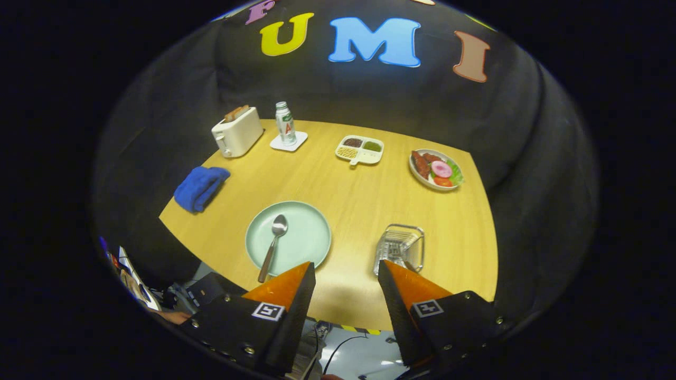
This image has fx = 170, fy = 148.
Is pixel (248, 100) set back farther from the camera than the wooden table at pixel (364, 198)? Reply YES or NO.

YES

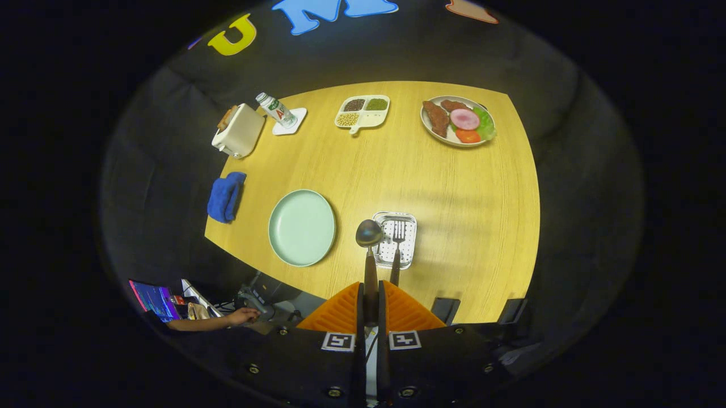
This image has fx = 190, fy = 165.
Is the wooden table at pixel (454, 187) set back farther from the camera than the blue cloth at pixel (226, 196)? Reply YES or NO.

NO

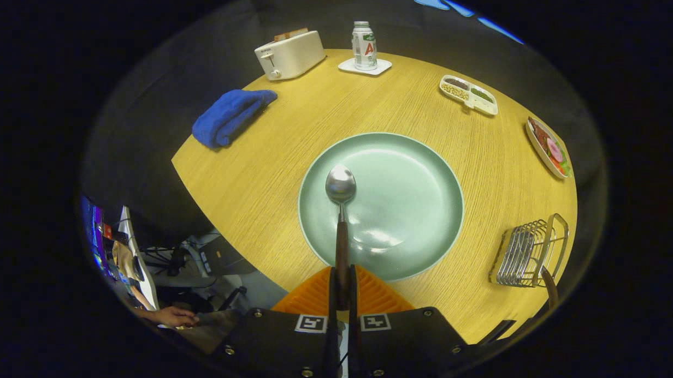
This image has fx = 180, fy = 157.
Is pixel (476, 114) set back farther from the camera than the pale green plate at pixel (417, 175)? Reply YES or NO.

YES

